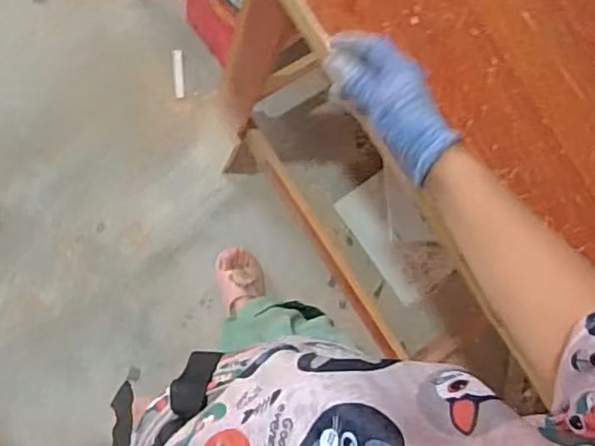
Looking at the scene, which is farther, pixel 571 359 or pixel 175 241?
pixel 175 241

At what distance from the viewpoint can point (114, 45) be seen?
1.305 m

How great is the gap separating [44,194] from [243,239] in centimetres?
42.6

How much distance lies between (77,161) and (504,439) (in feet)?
3.928

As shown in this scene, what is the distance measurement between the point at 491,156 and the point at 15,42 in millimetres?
1072

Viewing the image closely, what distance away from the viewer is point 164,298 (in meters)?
1.250

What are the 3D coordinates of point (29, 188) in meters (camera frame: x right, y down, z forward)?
(-0.558, -0.071, 1.240)

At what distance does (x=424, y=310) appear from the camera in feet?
4.284

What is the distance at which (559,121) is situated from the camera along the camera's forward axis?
63.0 centimetres

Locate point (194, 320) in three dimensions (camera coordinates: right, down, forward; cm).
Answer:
(-21.5, 20.4, 124.7)

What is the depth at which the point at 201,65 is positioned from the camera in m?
1.316

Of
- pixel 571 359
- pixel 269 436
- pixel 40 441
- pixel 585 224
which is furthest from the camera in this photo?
pixel 40 441

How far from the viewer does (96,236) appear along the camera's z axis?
125.7cm

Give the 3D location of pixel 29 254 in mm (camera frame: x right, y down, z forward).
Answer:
(-548, 65, 1215)

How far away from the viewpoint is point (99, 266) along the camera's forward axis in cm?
124.1

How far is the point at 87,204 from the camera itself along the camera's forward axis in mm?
1265

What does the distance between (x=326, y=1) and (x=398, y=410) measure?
1.481ft

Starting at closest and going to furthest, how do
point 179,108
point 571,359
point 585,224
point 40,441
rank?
point 571,359 < point 585,224 < point 40,441 < point 179,108

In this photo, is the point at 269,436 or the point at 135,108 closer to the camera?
the point at 269,436

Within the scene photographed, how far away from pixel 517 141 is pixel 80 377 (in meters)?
0.979

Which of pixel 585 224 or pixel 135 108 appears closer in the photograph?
pixel 585 224

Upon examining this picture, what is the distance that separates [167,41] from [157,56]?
39mm

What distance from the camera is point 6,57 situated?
1255mm
